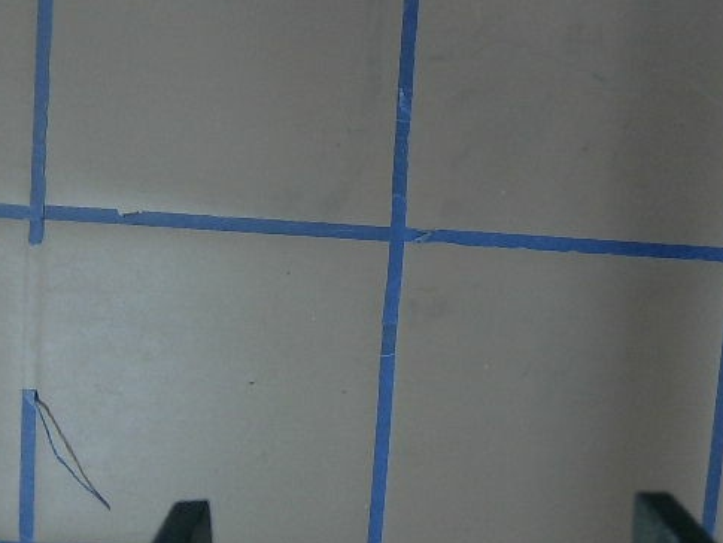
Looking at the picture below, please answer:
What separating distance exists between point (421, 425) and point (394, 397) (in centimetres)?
2.8

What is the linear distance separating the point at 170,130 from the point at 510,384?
29.3 centimetres

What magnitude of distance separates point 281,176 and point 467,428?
21.9 cm

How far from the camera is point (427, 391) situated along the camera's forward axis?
0.488 metres

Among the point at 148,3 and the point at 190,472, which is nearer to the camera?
the point at 148,3

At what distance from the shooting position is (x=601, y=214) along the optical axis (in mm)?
478

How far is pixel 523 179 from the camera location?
0.475 m

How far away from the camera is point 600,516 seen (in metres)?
0.498

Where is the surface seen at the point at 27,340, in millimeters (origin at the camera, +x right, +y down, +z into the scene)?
(-232, 48, 484)

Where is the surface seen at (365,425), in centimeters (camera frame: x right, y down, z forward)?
(0.3, 10.9, 49.0)

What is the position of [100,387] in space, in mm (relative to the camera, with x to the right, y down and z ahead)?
(-182, 81, 487)

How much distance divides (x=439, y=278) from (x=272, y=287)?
116 mm

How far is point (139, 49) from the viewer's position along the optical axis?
1.527ft

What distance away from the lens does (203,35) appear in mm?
465

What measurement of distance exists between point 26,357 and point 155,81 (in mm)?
211

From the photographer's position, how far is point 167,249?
18.83 inches

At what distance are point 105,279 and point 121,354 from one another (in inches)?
2.09

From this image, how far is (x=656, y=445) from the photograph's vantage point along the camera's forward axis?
49.3 centimetres

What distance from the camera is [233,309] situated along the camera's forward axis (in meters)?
0.482
